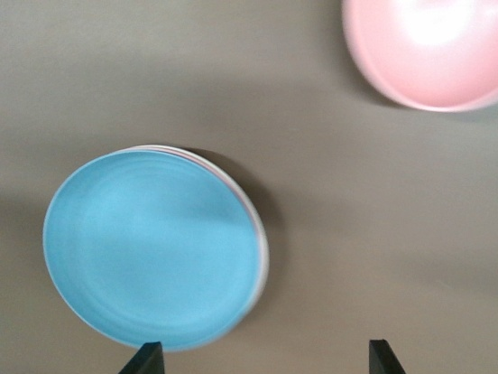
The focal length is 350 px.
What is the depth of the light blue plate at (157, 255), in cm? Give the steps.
True size: about 21.4 cm
Opposite edges: (44, 247), (267, 252)
Size in pixels = sqrt((267 - 44)^2 + (252 - 247)^2) = 223 px
Distance = focal length * true size / size in pixels = 350 * 21.4 / 223 = 33.6 cm
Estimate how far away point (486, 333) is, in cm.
34.8
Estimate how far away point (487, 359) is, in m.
0.357
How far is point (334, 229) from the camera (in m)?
0.337
